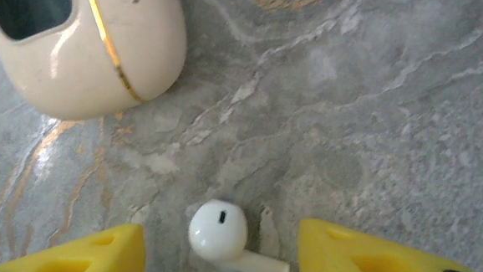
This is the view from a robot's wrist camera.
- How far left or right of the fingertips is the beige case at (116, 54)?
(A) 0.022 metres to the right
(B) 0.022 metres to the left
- B
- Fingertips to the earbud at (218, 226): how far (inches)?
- 0.3 inches
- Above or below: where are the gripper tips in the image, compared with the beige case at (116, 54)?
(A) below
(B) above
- A
